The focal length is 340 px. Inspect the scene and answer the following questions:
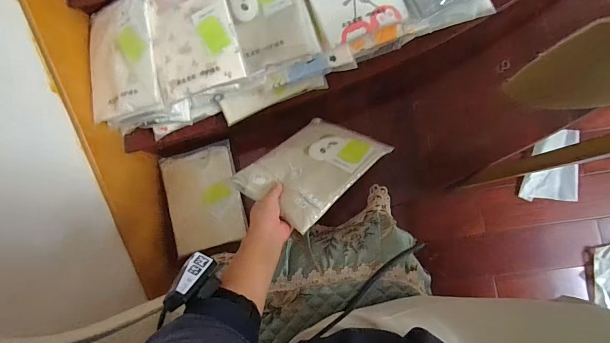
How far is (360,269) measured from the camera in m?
0.553

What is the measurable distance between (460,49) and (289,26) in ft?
2.119

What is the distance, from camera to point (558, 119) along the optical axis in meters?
0.800

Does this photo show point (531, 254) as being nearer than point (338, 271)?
No

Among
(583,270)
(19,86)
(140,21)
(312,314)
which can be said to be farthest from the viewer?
(583,270)

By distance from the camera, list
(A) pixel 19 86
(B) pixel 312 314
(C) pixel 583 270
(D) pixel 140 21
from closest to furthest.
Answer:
(B) pixel 312 314
(A) pixel 19 86
(D) pixel 140 21
(C) pixel 583 270

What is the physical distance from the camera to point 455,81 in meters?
1.009

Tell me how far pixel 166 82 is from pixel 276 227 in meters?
0.383

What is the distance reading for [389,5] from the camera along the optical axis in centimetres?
68.4

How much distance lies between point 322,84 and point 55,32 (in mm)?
543

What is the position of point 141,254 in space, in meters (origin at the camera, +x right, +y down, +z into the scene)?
(-0.409, 0.207, 0.852)

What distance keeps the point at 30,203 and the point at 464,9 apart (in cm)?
93.8

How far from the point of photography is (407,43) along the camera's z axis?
0.760m

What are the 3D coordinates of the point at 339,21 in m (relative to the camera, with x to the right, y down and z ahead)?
(0.070, -0.302, 0.683)

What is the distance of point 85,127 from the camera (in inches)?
28.64

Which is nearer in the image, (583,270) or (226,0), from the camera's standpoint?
(226,0)

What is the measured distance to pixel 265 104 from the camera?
75.8 cm

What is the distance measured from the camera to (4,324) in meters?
0.603

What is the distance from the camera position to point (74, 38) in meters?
0.716

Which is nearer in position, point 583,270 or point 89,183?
point 89,183

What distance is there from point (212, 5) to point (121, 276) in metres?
0.643

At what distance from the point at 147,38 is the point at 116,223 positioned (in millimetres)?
423

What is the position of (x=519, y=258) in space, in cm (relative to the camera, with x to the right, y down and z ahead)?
(62.9, 25.6, 98.6)
